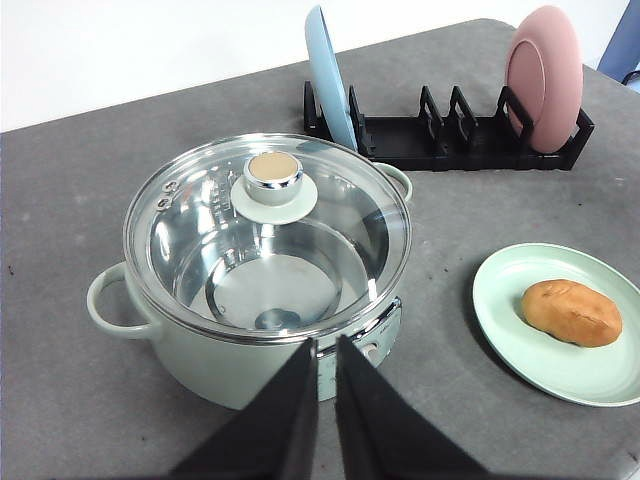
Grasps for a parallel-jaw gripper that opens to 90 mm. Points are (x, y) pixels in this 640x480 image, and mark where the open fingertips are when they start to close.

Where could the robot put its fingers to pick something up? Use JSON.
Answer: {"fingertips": [[532, 280], [565, 347]]}

